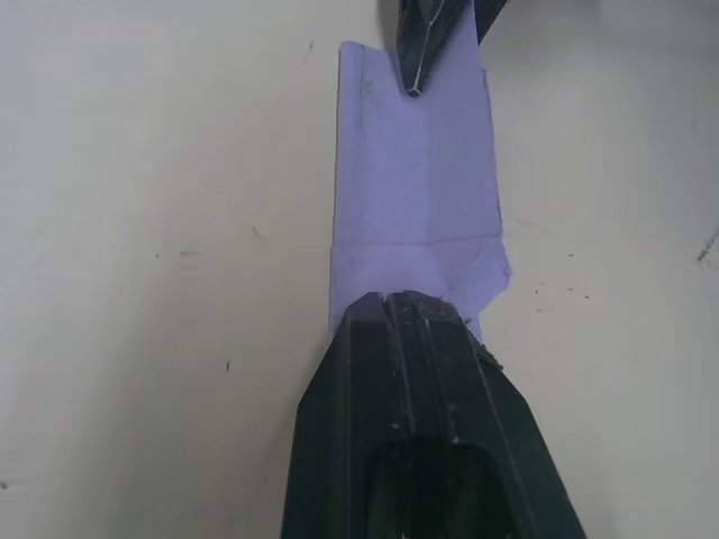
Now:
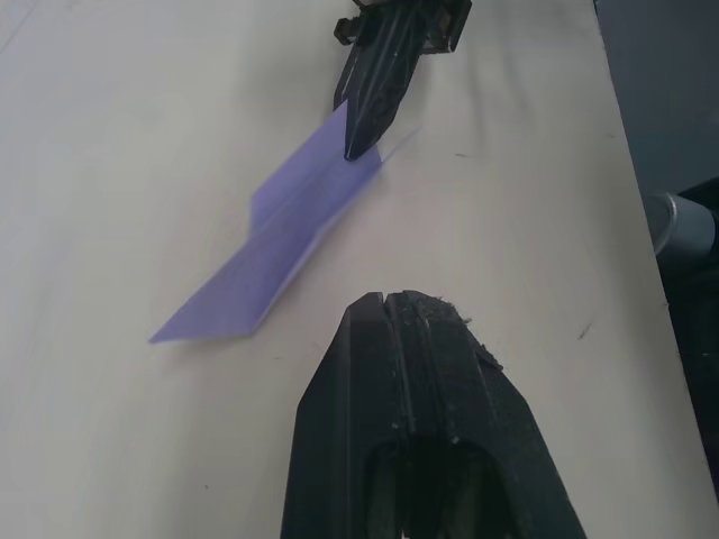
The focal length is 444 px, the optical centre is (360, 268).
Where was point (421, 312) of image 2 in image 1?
on the gripper
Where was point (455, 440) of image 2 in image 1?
on the gripper
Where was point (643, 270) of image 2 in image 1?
out of view
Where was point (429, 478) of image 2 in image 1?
on the gripper
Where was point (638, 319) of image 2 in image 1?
out of view
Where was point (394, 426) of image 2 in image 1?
on the gripper
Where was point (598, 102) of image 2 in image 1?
out of view
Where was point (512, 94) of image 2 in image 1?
out of view
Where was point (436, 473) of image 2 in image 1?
on the gripper
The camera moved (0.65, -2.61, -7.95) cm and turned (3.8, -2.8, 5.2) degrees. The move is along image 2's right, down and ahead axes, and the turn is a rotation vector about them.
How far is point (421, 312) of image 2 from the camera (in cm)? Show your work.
Match in image 1: it moves with the camera, so can't triangulate
Depth ≈ 7.7 cm
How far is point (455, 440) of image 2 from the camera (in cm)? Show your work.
Match in image 1: it moves with the camera, so can't triangulate
Depth ≈ 5.7 cm
